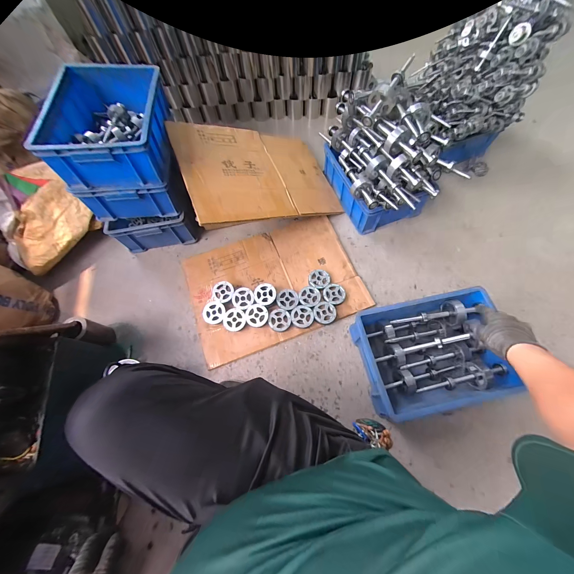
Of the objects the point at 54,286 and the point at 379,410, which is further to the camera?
the point at 54,286

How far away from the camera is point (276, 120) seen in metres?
1.392

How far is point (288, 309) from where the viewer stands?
87.0 centimetres

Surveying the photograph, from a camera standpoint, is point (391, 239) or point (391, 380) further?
point (391, 239)

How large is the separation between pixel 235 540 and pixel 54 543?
0.693 m

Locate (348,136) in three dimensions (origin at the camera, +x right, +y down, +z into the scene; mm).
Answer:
(235, -575, 938)

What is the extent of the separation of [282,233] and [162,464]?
0.857m

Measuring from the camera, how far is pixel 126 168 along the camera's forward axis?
0.734 meters

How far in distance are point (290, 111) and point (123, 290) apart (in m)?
1.245

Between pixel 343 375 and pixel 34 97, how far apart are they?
6.272ft

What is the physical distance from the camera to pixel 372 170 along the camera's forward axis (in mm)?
829

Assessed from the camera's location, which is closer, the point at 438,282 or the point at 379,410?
the point at 379,410

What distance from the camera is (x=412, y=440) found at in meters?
0.735

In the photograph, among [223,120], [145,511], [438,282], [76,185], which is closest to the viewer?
[145,511]

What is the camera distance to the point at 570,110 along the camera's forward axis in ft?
4.208

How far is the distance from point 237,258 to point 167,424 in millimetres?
703

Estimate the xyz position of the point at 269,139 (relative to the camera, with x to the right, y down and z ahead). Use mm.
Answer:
(-83, -689, 1155)

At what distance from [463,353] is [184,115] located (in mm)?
1712

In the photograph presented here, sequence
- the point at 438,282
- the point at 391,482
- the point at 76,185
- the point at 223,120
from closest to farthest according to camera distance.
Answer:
the point at 391,482 < the point at 76,185 < the point at 438,282 < the point at 223,120

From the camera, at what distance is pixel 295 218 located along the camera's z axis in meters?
1.059

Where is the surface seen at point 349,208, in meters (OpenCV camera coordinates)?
(0.265, -0.330, 1.043)

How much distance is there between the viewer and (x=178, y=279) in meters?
0.953

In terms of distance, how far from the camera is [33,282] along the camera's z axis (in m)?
0.966
